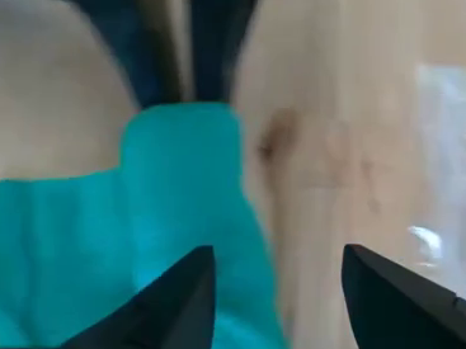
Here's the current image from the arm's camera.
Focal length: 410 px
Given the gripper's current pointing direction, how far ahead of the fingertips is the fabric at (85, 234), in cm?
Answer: 3.7 cm
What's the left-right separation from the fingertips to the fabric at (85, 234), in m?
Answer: 0.066 m left
